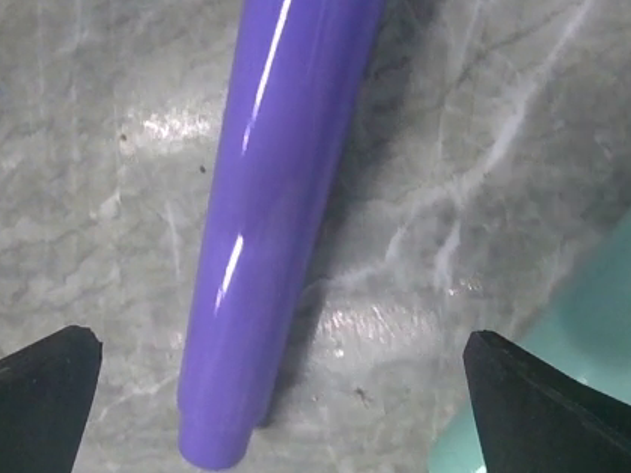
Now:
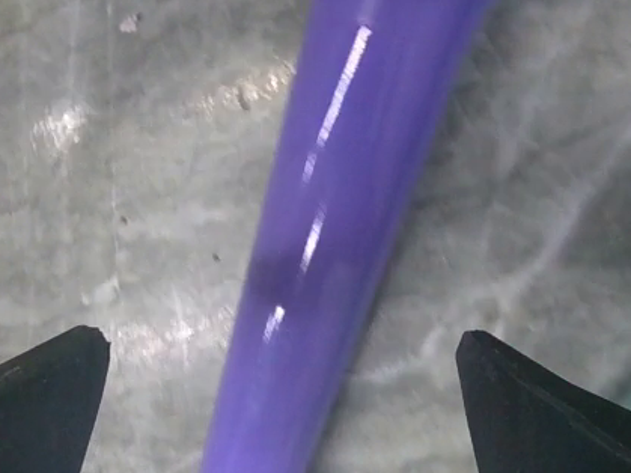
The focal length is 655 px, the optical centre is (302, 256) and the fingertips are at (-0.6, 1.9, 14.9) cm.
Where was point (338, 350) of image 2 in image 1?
[291, 268]
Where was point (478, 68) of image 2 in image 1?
out of view
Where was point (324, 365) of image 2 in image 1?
[281, 283]
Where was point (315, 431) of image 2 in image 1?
[279, 344]
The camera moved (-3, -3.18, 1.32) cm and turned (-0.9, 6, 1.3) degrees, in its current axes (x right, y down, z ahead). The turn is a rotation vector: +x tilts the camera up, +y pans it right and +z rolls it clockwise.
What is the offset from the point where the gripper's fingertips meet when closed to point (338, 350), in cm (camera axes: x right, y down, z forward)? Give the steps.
In image 1: (291, 268)
Lens distortion: small
With the camera's turn undone = (291, 268) rotated by (0.9, -6, -1.3) degrees = (222, 259)
Shift in x = 222 − 338 = -116 px
Pixels from centre = 222 − 302 = -80 px
Depth = (focal length × move right − pixels from centre × move ahead) / shift = (655 × (-3) − (-80) × 1.32) / (-116) = (-1965 − (-105.6)) / (-116) = -1859.4 / (-116) = 16.0 cm
Right of the camera = (x − centre x) × depth / focal length = (338 − 302) × 16.0 / 655 = 0.9 cm
Down from the camera = (y − centre y) × depth / focal length = (350 − 256) × 16.0 / 655 = 2.3 cm
From the fingertips = (right, down, depth) − fingertips = (0.9, 2.3, 16.0) − (-0.6, 1.9, 14.9) = (1.5, 0.4, 1.1) cm
Between the fingers? maybe
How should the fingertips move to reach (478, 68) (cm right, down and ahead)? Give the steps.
In image 1: out of view, so can't triangulate
Depth by eye ≈ 16.1 cm
Right of the camera = (x − centre x) × depth / focal length = (478 − 302) × 16.1 / 655 = 4.3 cm
Down from the camera = (y − centre y) × depth / focal length = (68 − 256) × 16.1 / 655 = -4.6 cm
From the fingertips = (right, down, depth) − fingertips = (4.3, -4.6, 16.1) − (-0.6, 1.9, 14.9) = (4.9, -6.5, 1.2) cm
Between the fingers? no
